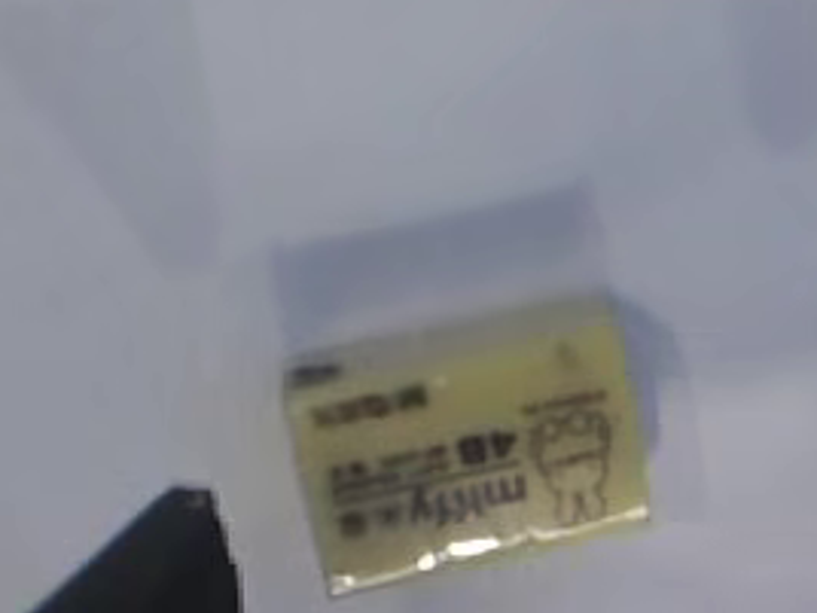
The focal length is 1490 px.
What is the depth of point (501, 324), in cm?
14.4
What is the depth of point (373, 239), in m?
0.143
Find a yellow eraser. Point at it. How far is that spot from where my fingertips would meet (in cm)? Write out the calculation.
Where the fingertips would meet: pixel (567, 525), depth: about 12.1 cm
Yellow eraser: pixel (477, 440), depth: about 13.9 cm
Forward = object depth - fingertip depth = 13.9 - 12.1 = 1.8 cm
Right of the fingertips: about -0.9 cm
Down from the fingertips: about -0.4 cm
Distance = sqrt(forward^2 + right^2 + down^2) = sqrt(1.8^2 + (-0.9)^2 + (-0.4)^2) = 2.1 cm
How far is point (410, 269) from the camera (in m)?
0.144
